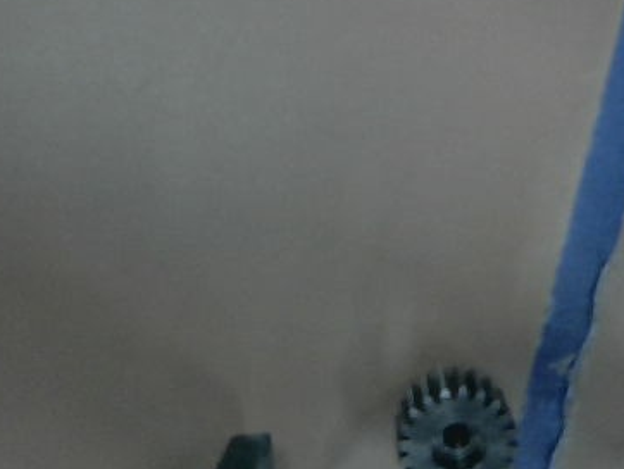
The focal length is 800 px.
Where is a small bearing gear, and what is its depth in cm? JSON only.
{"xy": [457, 433], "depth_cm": 15.0}
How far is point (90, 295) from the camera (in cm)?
14.5
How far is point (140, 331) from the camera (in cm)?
14.6
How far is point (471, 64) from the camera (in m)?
0.14
